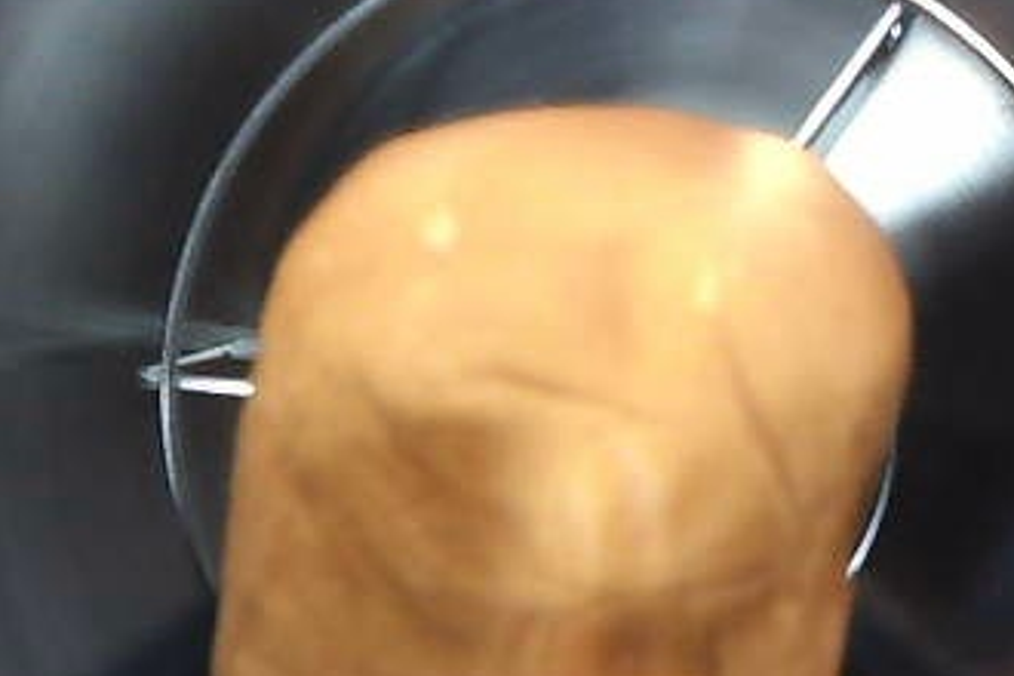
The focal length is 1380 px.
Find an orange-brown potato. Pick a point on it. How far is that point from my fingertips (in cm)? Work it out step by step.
Where the fingertips would meet: at (521, 629), depth ~ 12.3 cm
Orange-brown potato: at (569, 422), depth ~ 8.3 cm
Forward = object depth - fingertip depth = 8.3 - 12.3 = -4.0 cm
Right of the fingertips ~ 0.3 cm
Down from the fingertips ~ -2.2 cm
Total distance = sqrt(forward**2 + right**2 + down**2) = sqrt((-4.0)**2 + 0.3**2 + (-2.2)**2) = 4.6 cm
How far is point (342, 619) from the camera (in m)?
0.086
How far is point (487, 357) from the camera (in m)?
0.086
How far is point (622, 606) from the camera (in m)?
0.082
